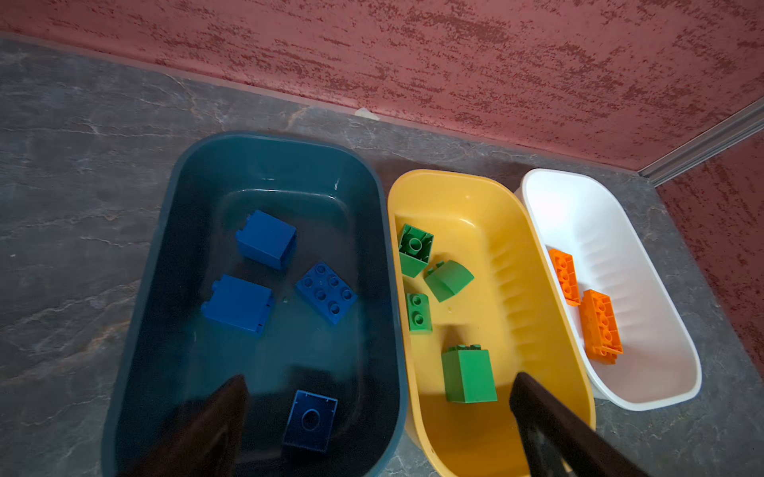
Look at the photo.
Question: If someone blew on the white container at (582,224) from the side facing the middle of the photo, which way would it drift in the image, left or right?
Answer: right

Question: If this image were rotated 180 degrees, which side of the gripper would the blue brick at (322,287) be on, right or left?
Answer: right

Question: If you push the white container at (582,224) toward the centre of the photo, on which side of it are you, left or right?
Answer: right

